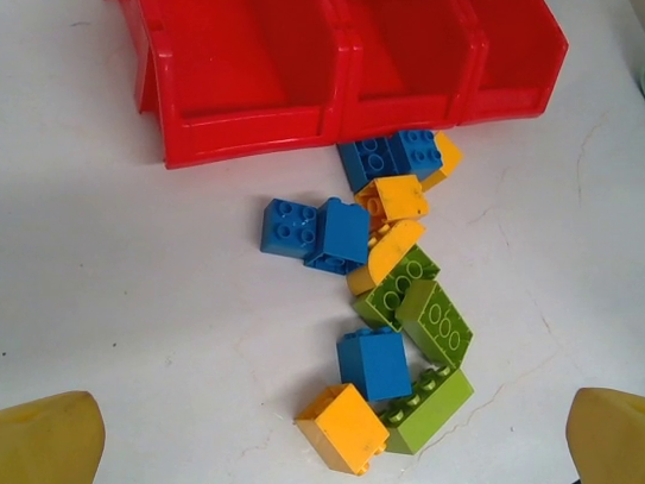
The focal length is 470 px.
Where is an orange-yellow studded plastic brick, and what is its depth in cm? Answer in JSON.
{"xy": [340, 425], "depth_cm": 26.1}
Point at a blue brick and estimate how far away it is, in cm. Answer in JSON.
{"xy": [290, 222], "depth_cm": 30.0}
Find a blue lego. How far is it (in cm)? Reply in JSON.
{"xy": [371, 354], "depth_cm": 28.2}
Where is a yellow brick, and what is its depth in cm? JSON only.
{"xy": [392, 240], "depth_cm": 31.7}
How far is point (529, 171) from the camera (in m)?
0.456
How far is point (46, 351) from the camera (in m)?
0.238
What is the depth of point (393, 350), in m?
0.290
